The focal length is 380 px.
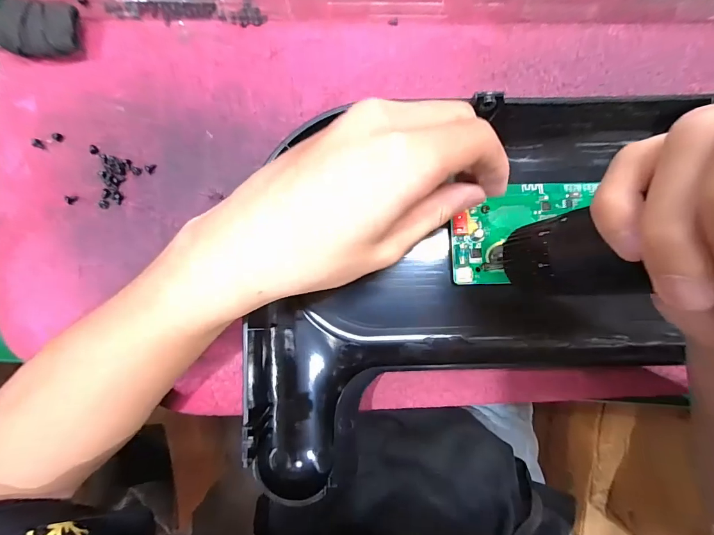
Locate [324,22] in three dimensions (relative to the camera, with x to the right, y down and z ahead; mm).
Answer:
(-21, -159, 250)

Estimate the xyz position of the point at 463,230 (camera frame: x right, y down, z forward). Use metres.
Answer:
(0.063, -0.021, 0.225)

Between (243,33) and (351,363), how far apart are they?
8.78 inches

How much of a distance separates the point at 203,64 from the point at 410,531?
42.0 centimetres

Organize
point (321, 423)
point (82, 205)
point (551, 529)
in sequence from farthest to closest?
point (551, 529), point (82, 205), point (321, 423)

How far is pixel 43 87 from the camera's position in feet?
0.780

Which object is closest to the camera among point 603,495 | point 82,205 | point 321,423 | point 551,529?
point 321,423

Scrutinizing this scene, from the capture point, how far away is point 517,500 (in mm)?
352

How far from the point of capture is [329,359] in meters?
0.218

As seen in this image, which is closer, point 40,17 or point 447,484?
point 40,17

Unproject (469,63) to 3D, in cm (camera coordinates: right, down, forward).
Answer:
(7.2, -13.0, 24.8)

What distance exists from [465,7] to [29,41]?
267 mm

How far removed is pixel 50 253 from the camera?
226 mm

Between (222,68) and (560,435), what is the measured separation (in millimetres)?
920

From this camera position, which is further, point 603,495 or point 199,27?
point 603,495

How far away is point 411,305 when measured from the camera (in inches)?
10.91

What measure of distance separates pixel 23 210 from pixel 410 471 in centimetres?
38.1

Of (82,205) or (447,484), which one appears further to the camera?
(447,484)

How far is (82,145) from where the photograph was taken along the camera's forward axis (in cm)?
23.5

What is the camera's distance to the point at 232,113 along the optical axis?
24.3 centimetres

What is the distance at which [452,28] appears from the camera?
0.816 feet

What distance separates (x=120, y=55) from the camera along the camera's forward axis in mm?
243

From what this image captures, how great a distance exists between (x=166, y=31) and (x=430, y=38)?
0.561 ft
